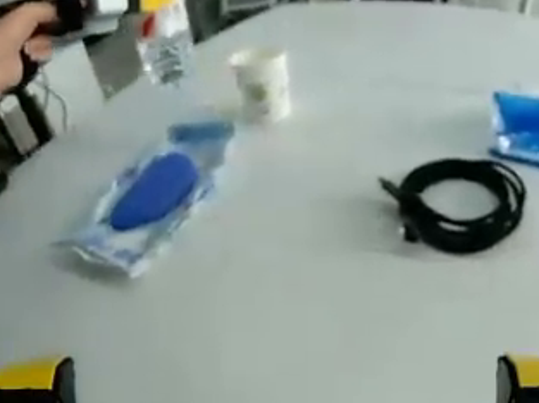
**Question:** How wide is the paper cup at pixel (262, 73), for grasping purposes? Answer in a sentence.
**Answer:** Side to side, the width of the paper cup at pixel (262, 73) is about 5.5 cm.

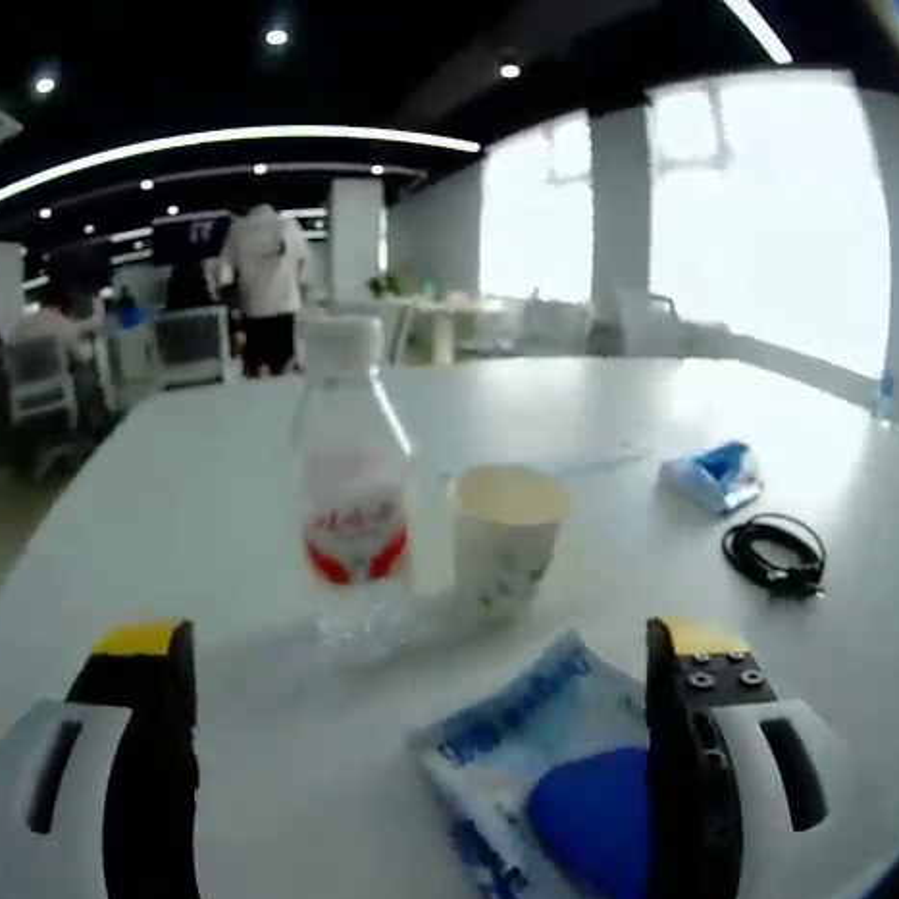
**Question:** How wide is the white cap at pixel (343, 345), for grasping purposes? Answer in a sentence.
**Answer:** Side to side, the width of the white cap at pixel (343, 345) is about 2.1 cm.

